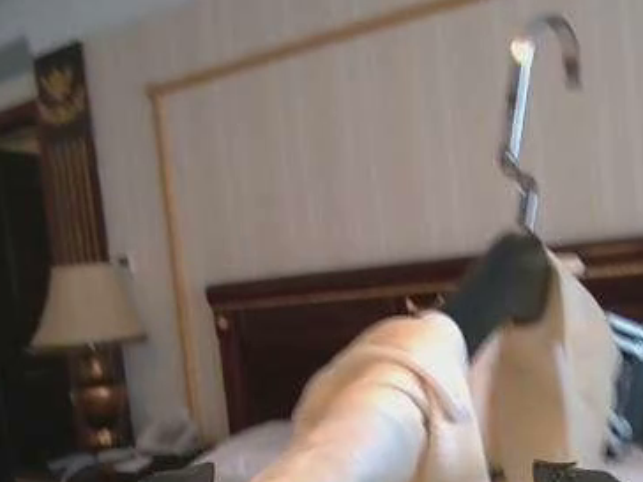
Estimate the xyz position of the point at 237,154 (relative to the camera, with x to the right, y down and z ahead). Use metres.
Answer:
(-0.306, -0.313, 2.617)

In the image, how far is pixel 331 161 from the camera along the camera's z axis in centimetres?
242.0

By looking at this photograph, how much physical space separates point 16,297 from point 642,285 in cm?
306.1

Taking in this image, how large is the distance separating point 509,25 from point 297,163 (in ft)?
2.70

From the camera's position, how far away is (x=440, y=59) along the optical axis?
2.23 metres

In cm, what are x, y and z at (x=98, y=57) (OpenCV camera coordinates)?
(-91.2, -74.5, 296.3)

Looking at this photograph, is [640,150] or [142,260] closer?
[640,150]

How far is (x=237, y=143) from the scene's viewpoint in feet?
8.58

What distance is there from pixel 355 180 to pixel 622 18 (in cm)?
92.0

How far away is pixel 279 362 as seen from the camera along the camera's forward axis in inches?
97.58

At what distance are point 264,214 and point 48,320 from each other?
2.982 feet

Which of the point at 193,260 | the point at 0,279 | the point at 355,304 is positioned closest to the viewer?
the point at 355,304

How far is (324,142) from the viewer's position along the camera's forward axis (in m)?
2.44

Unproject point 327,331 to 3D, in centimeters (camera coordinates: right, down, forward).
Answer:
(2.3, 31.1, 237.8)

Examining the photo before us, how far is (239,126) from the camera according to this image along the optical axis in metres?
2.61

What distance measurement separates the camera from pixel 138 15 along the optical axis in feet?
9.33

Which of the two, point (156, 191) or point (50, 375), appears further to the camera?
point (50, 375)

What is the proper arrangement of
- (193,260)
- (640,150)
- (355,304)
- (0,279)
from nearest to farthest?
(640,150)
(355,304)
(193,260)
(0,279)

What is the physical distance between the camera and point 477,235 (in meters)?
2.17

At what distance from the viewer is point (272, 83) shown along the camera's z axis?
253.5cm

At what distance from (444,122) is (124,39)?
4.630ft

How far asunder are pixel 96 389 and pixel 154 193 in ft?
2.63

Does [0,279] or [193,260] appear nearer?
[193,260]
